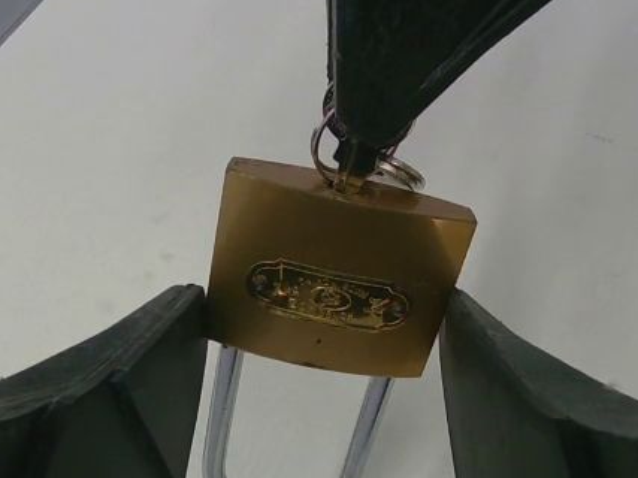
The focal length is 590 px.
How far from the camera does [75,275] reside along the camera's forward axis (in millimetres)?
377

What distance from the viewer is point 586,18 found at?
408 millimetres

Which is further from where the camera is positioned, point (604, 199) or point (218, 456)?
point (604, 199)

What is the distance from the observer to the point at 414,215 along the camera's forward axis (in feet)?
0.41

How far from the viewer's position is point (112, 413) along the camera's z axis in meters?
0.09

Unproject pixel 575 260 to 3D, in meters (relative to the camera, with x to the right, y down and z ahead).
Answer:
(0.144, 0.012, 0.323)

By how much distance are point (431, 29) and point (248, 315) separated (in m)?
0.07

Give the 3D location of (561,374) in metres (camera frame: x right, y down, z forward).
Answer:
(0.037, 0.021, 0.088)

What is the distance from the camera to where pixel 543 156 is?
359 millimetres

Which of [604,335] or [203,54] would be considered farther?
[203,54]

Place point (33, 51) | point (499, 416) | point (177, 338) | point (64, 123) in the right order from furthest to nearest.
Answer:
point (33, 51) > point (64, 123) > point (177, 338) > point (499, 416)

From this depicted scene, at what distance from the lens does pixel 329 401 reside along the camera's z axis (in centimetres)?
30.9

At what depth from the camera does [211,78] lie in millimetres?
443

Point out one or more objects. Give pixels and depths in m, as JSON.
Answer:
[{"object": "brass padlock", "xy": [338, 266], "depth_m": 0.129}, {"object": "steel shackle", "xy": [292, 459], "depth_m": 0.299}]

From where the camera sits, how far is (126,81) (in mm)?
458

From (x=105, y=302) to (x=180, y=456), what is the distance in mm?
257

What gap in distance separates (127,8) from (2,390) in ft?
1.60

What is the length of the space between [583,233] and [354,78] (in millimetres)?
266
